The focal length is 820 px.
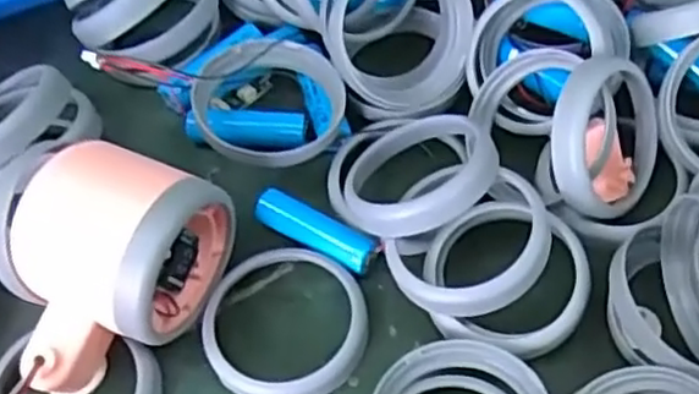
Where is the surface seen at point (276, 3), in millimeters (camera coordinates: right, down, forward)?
(-30, -80, 351)

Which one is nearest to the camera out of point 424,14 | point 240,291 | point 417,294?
point 417,294

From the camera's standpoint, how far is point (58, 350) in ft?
0.89

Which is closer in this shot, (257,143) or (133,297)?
(133,297)

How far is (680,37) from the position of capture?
1.006ft

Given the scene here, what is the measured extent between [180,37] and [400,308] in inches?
5.92

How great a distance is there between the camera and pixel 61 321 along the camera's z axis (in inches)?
10.92

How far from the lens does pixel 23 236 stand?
27.7 centimetres

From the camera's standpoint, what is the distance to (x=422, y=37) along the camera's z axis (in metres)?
0.37

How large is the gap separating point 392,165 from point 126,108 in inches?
4.63

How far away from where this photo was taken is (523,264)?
27.5 cm

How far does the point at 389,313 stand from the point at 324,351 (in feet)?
0.10

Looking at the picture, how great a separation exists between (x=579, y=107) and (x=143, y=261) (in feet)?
0.50

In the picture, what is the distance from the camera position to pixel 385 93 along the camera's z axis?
0.34 m

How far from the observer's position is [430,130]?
318 mm

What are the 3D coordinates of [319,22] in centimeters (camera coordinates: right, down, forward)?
(-1.2, -7.1, 34.5)

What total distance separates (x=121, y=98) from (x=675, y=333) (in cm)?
24.3

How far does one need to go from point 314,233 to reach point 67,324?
90mm

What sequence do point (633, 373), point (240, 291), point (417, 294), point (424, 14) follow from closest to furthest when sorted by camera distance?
point (633, 373) → point (417, 294) → point (240, 291) → point (424, 14)

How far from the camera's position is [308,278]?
0.31 metres

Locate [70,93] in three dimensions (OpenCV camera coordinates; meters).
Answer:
(-0.111, -0.041, 0.343)

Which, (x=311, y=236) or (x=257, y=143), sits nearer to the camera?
(x=311, y=236)

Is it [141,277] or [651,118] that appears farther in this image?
[651,118]
